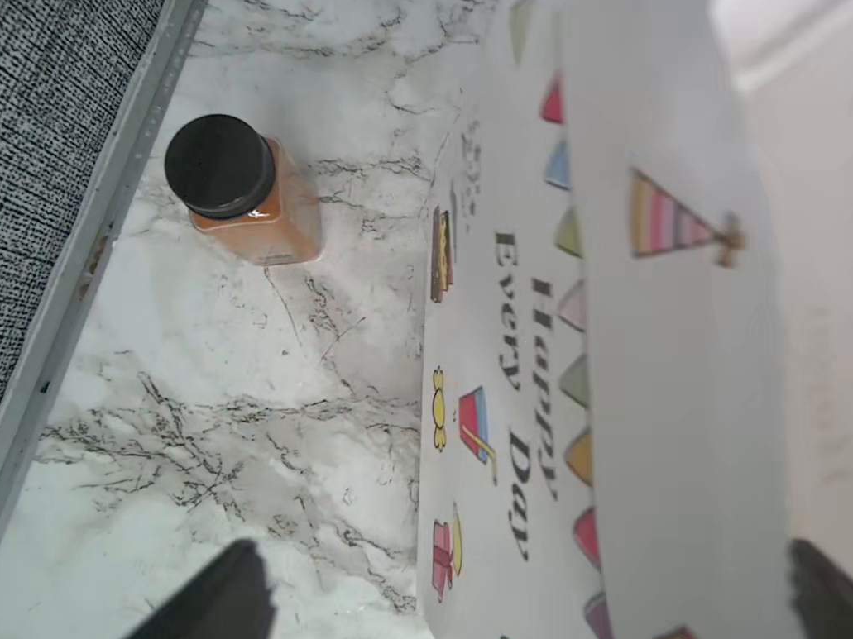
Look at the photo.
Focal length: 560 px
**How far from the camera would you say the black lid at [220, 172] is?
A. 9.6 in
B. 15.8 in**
A. 9.6 in

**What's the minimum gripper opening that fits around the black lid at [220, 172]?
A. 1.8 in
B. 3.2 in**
A. 1.8 in

